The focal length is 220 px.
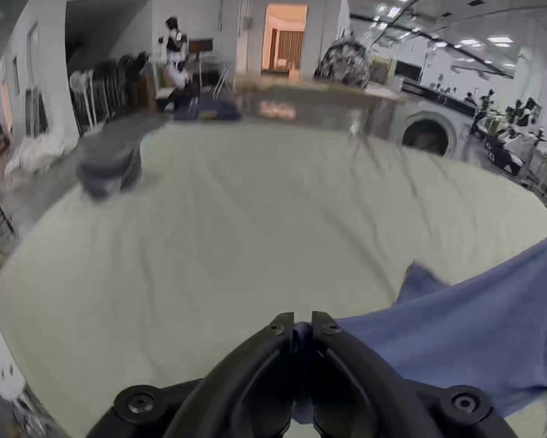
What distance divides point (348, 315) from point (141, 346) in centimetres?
28.8

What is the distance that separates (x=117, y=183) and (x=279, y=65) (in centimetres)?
640.8

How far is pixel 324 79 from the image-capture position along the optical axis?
107.6cm

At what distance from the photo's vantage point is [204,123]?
0.78 metres

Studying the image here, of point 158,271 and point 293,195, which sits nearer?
point 158,271

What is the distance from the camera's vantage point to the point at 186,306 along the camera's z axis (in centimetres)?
27.9

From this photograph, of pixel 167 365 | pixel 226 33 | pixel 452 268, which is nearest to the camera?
pixel 167 365

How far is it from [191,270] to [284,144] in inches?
19.57

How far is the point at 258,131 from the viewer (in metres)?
0.74

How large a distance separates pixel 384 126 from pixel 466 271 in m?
1.22

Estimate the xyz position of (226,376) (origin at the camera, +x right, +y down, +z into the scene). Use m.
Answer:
(-0.018, 0.055, 0.064)

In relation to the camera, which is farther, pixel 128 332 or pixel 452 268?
pixel 452 268

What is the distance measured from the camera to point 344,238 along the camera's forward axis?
0.38 m

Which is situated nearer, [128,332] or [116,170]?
[128,332]

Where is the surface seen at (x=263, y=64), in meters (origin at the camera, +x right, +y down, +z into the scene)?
(-0.390, -4.348, 5.257)

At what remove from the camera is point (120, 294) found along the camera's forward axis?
0.28m

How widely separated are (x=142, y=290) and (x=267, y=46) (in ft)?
22.28

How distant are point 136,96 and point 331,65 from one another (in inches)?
161.80

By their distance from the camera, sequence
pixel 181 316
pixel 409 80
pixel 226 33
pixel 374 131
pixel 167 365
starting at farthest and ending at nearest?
1. pixel 226 33
2. pixel 374 131
3. pixel 409 80
4. pixel 181 316
5. pixel 167 365

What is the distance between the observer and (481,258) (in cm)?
34.2

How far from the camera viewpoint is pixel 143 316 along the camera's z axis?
258mm

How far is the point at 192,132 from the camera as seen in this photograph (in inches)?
27.92

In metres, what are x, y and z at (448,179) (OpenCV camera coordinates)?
(0.610, -0.141, 0.599)
